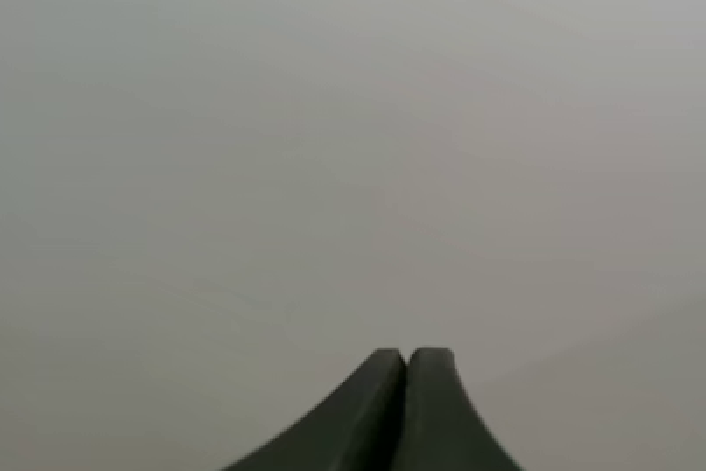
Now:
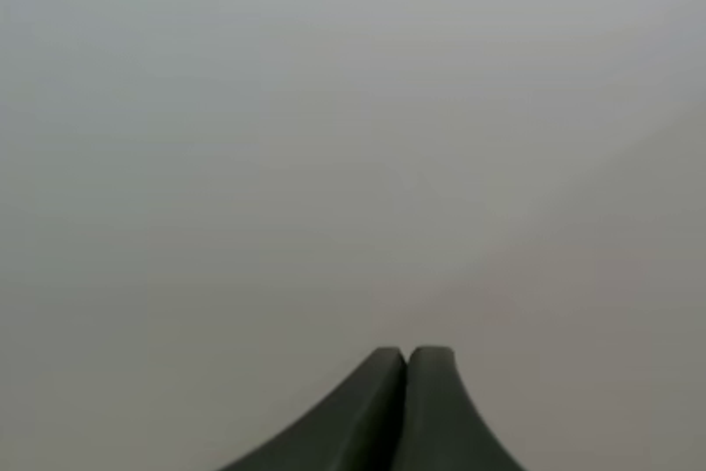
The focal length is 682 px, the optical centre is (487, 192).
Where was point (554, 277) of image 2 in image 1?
[551, 422]
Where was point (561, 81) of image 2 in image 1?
[609, 221]
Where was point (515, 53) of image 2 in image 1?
[561, 179]
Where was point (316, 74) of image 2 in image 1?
[312, 159]
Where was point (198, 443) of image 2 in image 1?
out of view
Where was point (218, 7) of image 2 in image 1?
[200, 58]
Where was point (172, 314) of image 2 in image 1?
[118, 379]
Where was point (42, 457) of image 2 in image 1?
out of view
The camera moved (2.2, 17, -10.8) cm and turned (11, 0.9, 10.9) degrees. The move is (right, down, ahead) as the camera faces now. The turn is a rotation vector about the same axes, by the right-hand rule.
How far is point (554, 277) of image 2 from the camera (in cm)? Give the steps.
Match in image 1: (551, 422)
Lens distortion: small
Corrected for the turn = (551, 422) rotated by (-11, -0.9, -10.9) degrees = (604, 561)
Shift in y = 561 - 277 = 284 px
Pixels from centre = 561 - 192 = 369 px
Depth = (focal length × move down - pixels from centre × move ahead) / shift = (682 × 17 - 369 × (-10.8)) / 284 = (11594 - (-3985.2)) / 284 = 15579.2 / 284 = 54.9 cm
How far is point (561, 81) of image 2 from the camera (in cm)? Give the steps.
Match in image 1: (609, 221)
Lens distortion: small
Corrected for the turn = (609, 221) rotated by (-11, -0.9, -10.9) degrees = (617, 330)
Shift in y = 330 - 81 = 249 px
Pixels from centre = 330 - 192 = 138 px
Depth = (focal length × move down - pixels from centre × move ahead) / shift = (682 × 17 - 138 × (-10.8)) / 249 = (11594 - (-1490.4)) / 249 = 13084.4 / 249 = 52.5 cm
